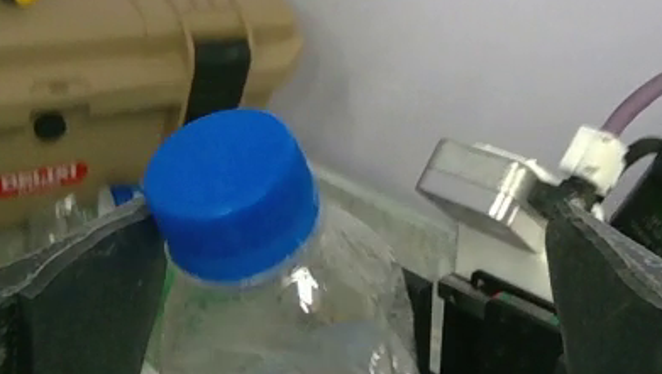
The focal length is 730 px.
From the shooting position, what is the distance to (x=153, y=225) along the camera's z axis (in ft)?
0.462

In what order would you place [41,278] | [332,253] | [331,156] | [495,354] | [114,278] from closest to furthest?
[41,278]
[114,278]
[332,253]
[495,354]
[331,156]

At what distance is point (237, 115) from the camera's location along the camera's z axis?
142mm

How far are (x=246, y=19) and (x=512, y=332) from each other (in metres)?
0.420

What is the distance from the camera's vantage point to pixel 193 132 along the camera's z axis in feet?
0.465

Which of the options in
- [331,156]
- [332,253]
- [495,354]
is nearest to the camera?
[332,253]

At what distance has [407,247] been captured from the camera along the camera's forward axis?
2.573ft

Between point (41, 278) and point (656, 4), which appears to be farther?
point (656, 4)

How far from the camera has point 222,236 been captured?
129 mm

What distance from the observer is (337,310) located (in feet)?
0.504

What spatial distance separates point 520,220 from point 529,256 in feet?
0.102

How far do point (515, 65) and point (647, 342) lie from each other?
0.673 meters

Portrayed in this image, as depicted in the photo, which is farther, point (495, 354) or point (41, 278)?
point (495, 354)

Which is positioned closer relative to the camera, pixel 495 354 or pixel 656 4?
pixel 495 354

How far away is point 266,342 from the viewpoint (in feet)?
0.491

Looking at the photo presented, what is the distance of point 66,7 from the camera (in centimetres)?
56.0

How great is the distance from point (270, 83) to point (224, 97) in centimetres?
4.6

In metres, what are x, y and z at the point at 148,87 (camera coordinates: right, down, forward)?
(-0.143, -0.080, 0.583)

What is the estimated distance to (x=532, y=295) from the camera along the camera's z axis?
0.284m

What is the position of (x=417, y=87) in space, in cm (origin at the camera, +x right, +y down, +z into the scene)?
(9.5, -10.9, 78.8)

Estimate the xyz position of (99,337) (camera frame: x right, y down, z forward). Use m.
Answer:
(-0.036, 0.023, 0.119)

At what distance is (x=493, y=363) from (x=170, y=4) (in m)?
0.428

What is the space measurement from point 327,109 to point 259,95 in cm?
19.2
